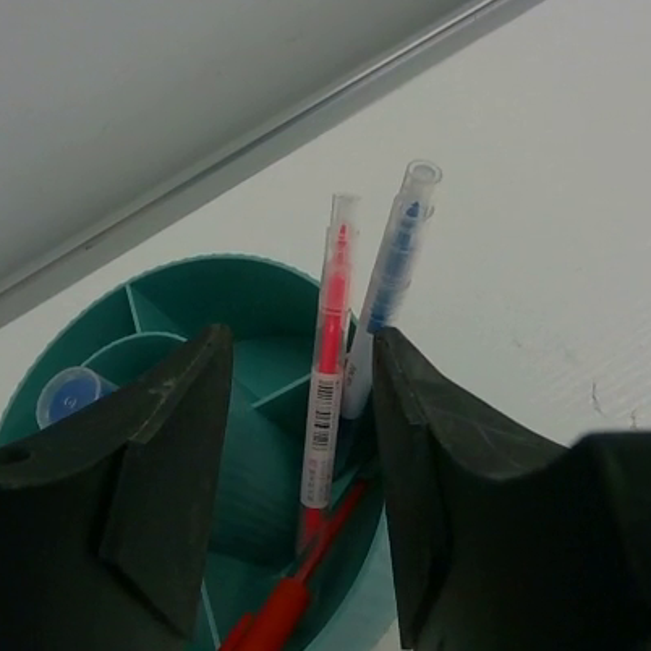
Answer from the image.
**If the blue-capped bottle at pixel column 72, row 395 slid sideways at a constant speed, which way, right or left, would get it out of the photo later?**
Right.

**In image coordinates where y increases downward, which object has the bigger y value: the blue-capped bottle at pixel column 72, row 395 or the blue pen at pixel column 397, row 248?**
The blue-capped bottle.

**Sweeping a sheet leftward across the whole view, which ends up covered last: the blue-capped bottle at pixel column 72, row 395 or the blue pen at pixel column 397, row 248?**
The blue-capped bottle.

